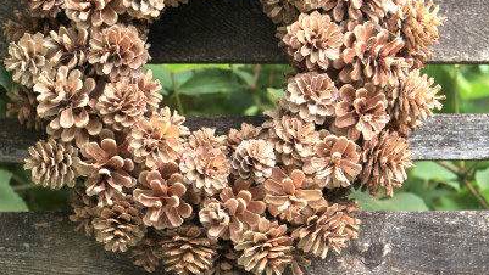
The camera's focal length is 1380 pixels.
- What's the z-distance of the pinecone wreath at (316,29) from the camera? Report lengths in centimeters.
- 111 cm
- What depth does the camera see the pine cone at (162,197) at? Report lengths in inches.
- 44 in
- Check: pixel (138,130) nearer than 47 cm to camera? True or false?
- false
